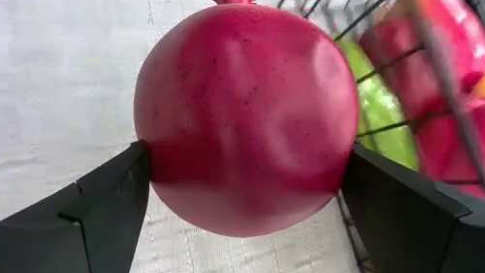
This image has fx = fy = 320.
> Not the length, the width: how wide is the pomegranate at [244, 122]? Report lengths in cm.
roughly 6.8 cm
